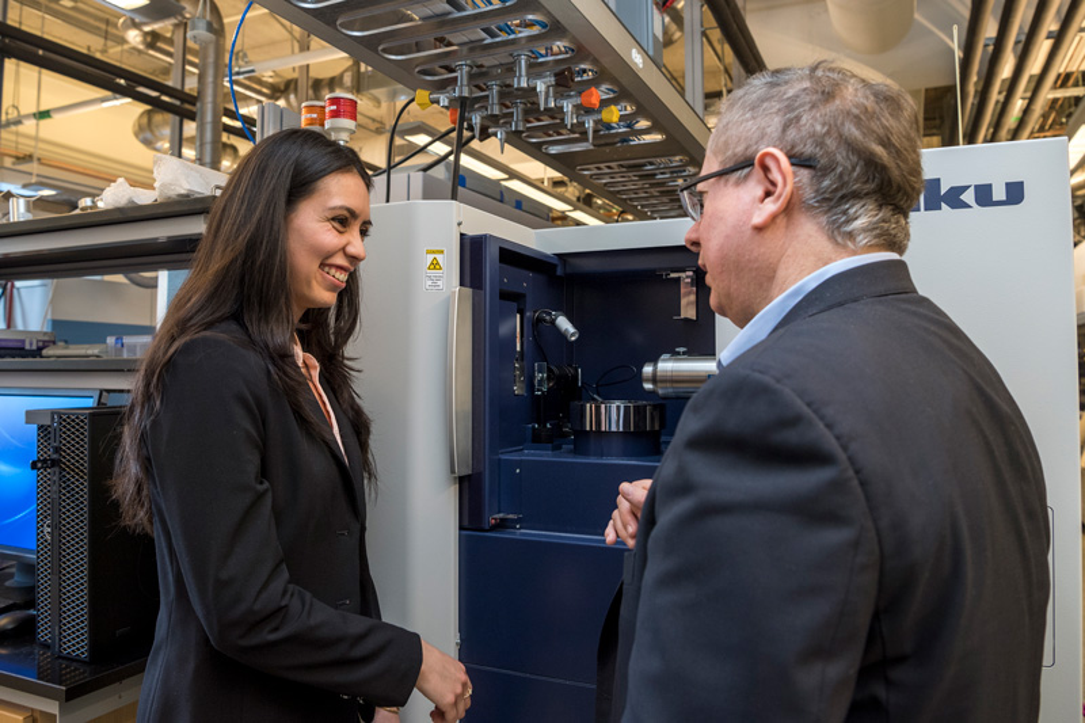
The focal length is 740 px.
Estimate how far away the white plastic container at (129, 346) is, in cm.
165.0
